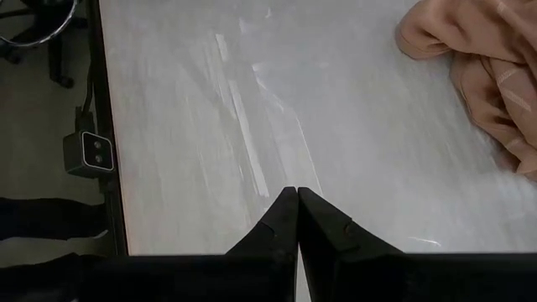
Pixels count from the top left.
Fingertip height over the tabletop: 20.5 centimeters
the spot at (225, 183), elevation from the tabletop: 0.0 centimeters
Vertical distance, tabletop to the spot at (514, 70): 4.2 centimeters
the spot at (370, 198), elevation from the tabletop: 0.0 centimeters
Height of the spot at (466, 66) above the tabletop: 2.0 centimeters
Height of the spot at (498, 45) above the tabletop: 4.6 centimeters
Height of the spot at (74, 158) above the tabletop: 5.3 centimeters
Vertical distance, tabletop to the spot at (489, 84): 2.3 centimeters
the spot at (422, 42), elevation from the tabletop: 2.3 centimeters
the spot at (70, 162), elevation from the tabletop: 5.2 centimeters
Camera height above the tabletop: 31.6 centimeters
